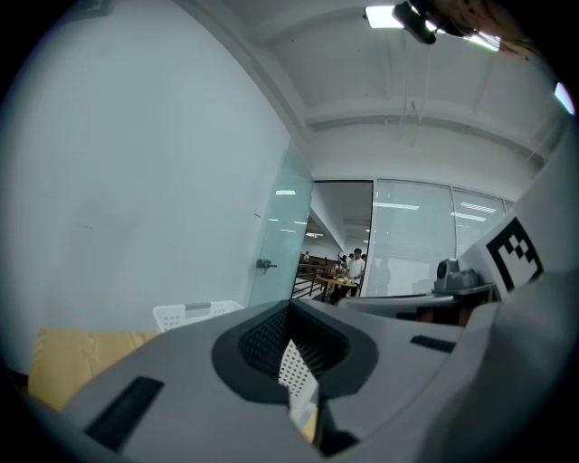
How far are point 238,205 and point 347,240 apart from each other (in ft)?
12.784

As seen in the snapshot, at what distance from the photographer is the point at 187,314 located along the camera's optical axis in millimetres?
284

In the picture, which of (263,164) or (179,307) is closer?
(179,307)

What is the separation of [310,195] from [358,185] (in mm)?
890

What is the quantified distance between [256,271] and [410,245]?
1.781 meters

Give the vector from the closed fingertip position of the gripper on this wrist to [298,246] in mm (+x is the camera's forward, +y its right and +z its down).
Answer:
(1687, 110, 143)

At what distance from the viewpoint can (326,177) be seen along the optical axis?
2.004 meters

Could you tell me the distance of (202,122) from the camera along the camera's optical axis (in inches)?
24.62

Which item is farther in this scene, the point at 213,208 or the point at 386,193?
the point at 386,193

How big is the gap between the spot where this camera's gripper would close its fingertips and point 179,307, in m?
0.356

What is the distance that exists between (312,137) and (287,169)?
1.516m

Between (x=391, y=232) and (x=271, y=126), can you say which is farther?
(x=391, y=232)

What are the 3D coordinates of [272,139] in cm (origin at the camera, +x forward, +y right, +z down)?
(122.4, -16.6, -93.3)

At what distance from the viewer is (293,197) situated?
1551mm

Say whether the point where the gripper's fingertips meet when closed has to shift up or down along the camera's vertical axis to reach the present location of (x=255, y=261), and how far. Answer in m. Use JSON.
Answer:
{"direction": "down", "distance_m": 0.233}

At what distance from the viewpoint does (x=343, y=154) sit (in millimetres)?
1963

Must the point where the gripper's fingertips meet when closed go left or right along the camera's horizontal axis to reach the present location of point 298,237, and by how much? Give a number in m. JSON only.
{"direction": "right", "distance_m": 0.122}

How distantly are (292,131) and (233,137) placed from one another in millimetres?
1454

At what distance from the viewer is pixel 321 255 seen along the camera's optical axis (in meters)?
4.259

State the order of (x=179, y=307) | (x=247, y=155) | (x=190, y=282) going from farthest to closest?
(x=247, y=155)
(x=190, y=282)
(x=179, y=307)

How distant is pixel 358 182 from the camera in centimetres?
179.6

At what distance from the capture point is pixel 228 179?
89.3cm

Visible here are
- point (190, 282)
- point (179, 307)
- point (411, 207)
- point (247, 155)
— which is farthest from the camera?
point (411, 207)

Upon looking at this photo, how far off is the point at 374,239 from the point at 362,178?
88.6cm

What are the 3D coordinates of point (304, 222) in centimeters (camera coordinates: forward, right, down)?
(188.5, 21.2, -12.2)

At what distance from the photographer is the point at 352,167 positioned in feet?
6.082

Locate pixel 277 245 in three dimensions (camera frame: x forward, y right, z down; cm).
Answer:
(137.0, -12.0, 14.1)
